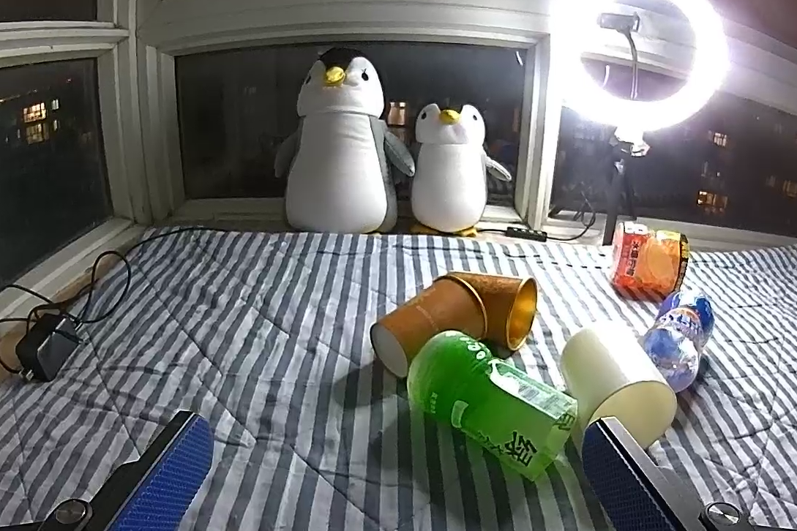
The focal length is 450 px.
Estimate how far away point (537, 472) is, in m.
0.281
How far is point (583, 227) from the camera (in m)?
0.764
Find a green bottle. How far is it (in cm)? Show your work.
Position in the image: (459, 383)
Endpoints: (468, 435), (511, 365)
Apparent span = sqrt((511 - 468)^2 + (435 - 365)^2) = 82 px
Physical span: about 5.8 cm
Depth = focal length * physical span / apparent span = 450 * 5.8 / 82 = 31.8 cm
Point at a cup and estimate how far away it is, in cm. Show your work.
Position in the image: (451, 303)
Endpoints: (374, 352), (479, 298)
Apparent span = sqrt((479 - 374)^2 + (352 - 298)^2) = 118 px
Physical span: about 10.4 cm
Depth = focal length * physical span / apparent span = 450 * 10.4 / 118 = 39.7 cm
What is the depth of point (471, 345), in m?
0.331
